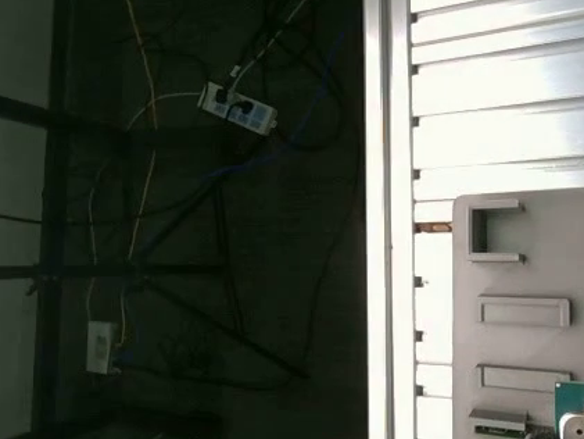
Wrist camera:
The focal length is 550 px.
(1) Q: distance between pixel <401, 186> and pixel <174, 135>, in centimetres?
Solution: Approximately 112.0 centimetres
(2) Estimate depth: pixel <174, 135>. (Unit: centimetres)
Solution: Approximately 137.3 centimetres
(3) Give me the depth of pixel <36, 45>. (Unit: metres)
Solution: Approximately 1.539 metres
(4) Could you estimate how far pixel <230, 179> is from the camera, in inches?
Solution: Approximately 51.0 inches
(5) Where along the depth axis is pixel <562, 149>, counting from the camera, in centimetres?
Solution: Approximately 30.0 centimetres
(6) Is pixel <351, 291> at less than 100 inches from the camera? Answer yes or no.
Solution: Yes
